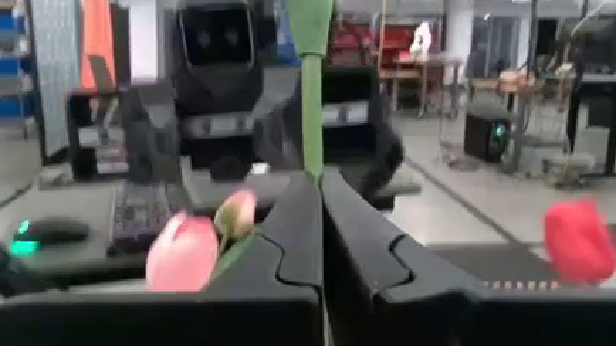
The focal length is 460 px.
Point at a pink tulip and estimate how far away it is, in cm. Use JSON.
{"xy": [183, 253], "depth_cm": 21.9}
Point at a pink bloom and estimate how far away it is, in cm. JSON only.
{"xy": [581, 244], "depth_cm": 25.3}
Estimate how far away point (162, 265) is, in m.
0.22
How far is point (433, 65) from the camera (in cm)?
492.2
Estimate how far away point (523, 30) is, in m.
4.63
